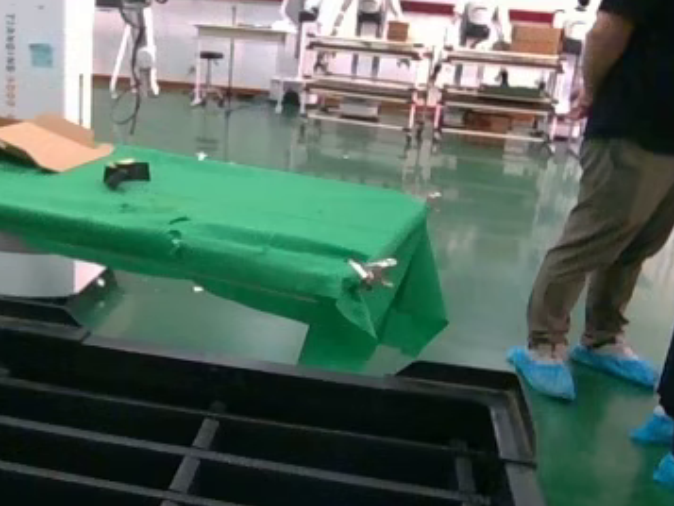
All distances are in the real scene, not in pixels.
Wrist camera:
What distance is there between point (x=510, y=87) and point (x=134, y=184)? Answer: 5.22 metres
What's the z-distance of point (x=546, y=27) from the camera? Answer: 6.20 metres
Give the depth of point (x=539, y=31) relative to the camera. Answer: 6.18 metres
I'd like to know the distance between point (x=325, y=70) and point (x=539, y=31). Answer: 1.76 metres
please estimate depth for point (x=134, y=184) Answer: 1.39 metres
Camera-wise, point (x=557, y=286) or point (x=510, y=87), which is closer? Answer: Point (x=557, y=286)
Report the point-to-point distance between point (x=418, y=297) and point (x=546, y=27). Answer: 5.34 metres
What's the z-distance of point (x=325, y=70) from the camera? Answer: 6.31 metres
